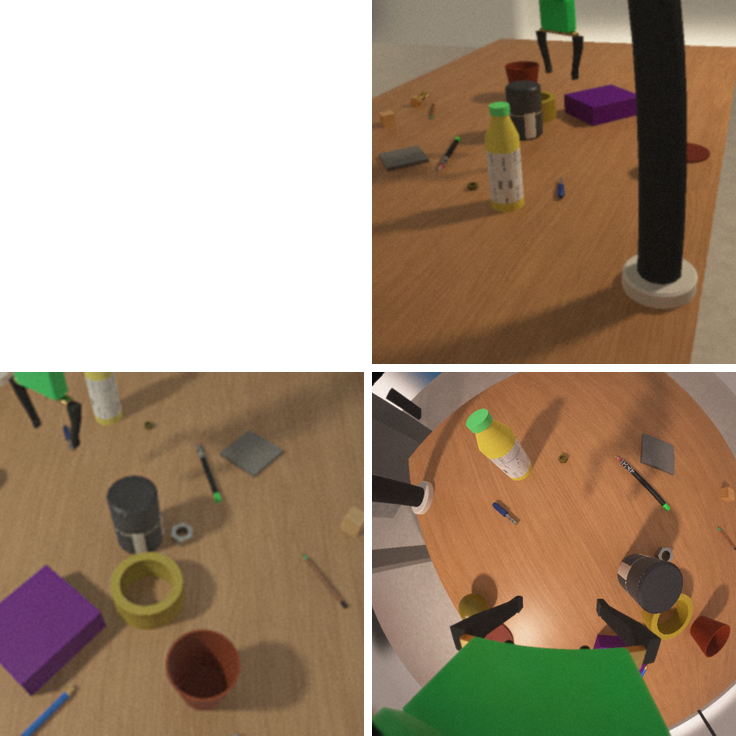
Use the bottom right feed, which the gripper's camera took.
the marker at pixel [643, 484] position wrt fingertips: 15.0 centimeters right, then 17.2 centimeters up, then 13.5 centimeters forward
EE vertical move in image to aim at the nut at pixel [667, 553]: up
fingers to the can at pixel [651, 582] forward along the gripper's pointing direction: 4.0 centimeters
